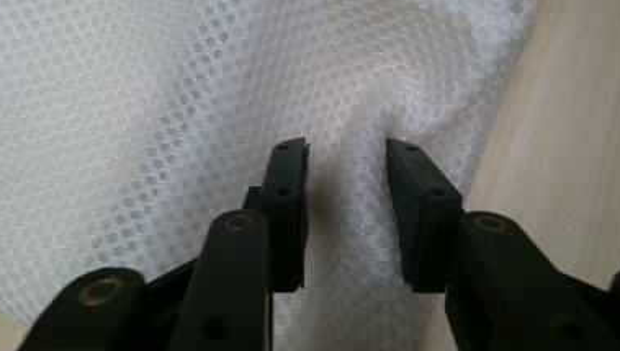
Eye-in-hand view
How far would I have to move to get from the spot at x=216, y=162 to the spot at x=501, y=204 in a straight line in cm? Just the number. 9.2
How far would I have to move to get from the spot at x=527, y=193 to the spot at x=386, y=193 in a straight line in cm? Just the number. 5.2
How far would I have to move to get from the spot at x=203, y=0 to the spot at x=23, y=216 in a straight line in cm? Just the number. 9.9
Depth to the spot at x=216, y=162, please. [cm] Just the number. 11.0
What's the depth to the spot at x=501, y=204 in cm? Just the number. 11.3
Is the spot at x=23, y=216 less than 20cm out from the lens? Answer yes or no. yes
